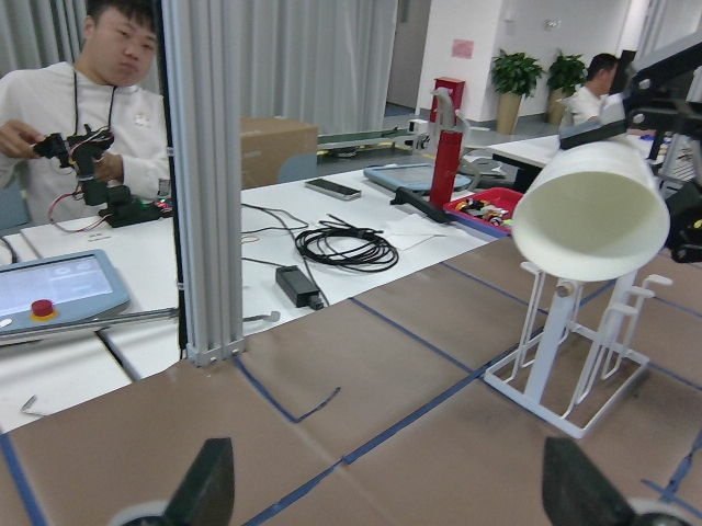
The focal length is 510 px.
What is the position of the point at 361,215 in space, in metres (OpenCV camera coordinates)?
(0.020, -0.132, 1.343)

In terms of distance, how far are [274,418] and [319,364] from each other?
0.358 feet

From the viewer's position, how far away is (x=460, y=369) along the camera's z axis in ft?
2.230

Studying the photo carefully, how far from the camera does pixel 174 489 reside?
1.552 feet

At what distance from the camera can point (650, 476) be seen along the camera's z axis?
0.549 meters

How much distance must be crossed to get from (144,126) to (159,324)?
843 mm

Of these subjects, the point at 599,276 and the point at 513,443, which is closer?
the point at 599,276

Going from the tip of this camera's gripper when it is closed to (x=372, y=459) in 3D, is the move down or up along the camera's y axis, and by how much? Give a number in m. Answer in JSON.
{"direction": "down", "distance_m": 0.145}

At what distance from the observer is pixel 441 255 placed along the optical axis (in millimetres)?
1171

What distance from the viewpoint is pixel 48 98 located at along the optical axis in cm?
130.5

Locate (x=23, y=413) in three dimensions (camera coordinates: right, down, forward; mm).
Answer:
(-406, 183, 623)

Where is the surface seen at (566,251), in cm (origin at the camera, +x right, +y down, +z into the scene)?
(15.3, -1.0, 36.6)

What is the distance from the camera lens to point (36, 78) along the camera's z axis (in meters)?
1.301

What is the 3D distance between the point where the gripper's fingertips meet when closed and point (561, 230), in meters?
0.260

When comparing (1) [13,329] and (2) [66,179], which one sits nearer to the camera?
(1) [13,329]

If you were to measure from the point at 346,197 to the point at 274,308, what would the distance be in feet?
2.011

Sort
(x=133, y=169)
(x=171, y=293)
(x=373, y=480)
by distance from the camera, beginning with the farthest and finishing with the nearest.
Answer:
(x=133, y=169), (x=171, y=293), (x=373, y=480)

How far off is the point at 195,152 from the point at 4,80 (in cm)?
112.9

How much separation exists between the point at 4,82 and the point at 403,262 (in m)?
1.100

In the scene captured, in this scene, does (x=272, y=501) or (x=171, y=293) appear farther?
(x=171, y=293)

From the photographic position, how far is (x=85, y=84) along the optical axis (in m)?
1.354

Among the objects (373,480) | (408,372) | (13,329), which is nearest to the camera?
(373,480)

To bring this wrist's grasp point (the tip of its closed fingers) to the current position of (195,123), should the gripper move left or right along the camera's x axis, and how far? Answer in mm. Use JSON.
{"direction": "left", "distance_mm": 163}

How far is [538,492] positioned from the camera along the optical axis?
51.4cm

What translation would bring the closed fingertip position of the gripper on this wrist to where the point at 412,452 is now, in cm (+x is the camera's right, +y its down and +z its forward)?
(5.1, 14.3, 38.5)

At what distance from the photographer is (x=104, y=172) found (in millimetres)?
1264

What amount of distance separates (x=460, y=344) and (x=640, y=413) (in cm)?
23.9
